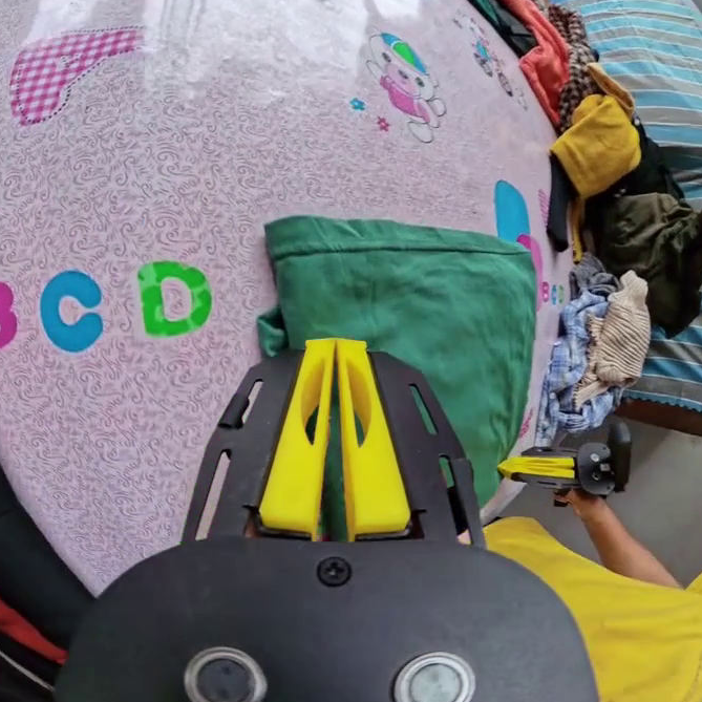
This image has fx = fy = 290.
Prompt: What is the depth value of point <295, 160>? Measure in inches.
Response: That's 6.7 inches.

Prompt: So how far is point <463, 358> from point <451, 200>? Measure in inches.
Response: About 6.3 inches apart.

Prompt: is point <463, 358> closer than 30 inches to the camera
Response: Yep

Prompt: Tell me if point <451, 200> is nearer to the camera than 30 inches.
Response: Yep

Prompt: Out of point <273, 269> and point <150, 184>, which is closer in?
Response: Point <150, 184>, it seems.

Prompt: Camera-to-point <91, 383> range? Measure in inches.
Response: That's 4.6 inches.

